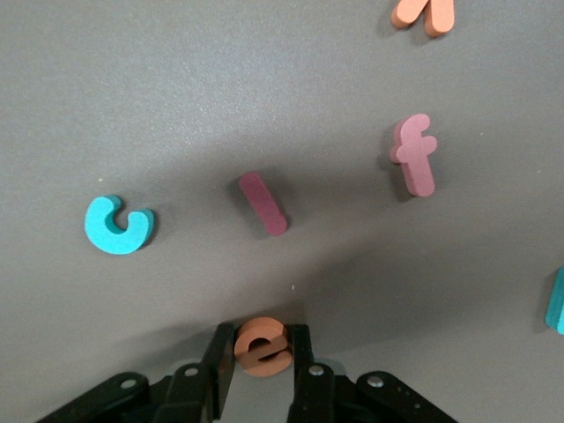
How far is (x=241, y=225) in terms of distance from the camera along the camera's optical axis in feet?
0.476

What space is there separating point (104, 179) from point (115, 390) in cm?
7.9

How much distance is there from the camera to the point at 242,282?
0.493 feet

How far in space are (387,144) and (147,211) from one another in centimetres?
10.2

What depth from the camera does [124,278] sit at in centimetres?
14.7

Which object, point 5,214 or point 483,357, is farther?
point 483,357

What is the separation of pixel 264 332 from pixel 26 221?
109mm

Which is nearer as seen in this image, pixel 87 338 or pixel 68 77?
pixel 68 77

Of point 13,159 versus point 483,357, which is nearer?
point 13,159

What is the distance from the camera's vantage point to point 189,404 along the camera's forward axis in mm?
93

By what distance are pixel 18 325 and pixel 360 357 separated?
154 mm

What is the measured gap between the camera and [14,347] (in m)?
0.150

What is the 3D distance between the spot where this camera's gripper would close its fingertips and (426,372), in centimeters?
8.1

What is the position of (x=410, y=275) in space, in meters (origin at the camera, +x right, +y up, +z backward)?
(0.057, -0.027, -0.154)

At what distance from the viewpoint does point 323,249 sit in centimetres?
15.0

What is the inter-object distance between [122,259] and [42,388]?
0.241 ft

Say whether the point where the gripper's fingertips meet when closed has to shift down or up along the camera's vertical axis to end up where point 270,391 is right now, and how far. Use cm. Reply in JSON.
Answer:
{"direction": "down", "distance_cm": 2.2}

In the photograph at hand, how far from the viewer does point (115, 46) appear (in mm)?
128

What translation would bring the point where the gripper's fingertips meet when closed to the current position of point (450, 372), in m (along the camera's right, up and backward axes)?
(0.092, -0.015, -0.002)

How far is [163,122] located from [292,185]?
5.7 cm

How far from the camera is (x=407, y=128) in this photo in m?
0.135

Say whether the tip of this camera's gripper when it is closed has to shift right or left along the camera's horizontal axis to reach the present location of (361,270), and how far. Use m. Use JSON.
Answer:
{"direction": "right", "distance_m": 0.045}

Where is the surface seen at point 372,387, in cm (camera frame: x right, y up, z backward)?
(2.7, -5.4, -10.6)

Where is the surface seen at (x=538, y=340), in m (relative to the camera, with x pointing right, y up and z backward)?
(0.124, -0.061, -0.166)

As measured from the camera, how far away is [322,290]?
153 mm
